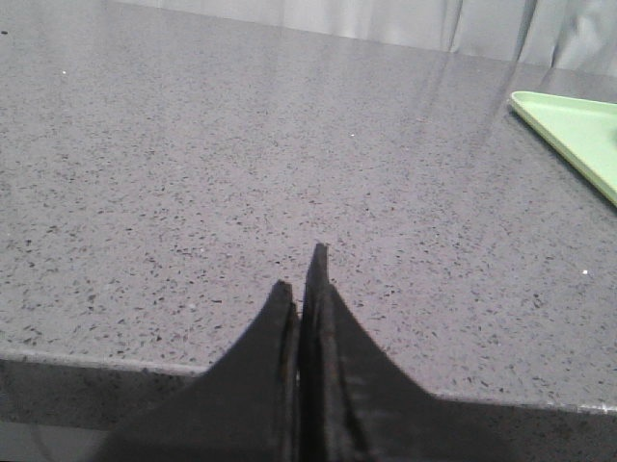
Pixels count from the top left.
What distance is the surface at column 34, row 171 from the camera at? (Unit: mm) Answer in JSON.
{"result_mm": 266}
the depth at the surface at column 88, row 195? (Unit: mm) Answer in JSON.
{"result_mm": 253}
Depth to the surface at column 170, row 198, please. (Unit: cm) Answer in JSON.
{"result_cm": 26.2}
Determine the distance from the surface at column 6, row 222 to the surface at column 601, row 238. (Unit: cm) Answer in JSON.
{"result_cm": 32.9}
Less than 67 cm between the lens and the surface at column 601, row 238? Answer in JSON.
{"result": true}
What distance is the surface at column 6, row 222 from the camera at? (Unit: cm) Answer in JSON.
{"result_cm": 22.5}
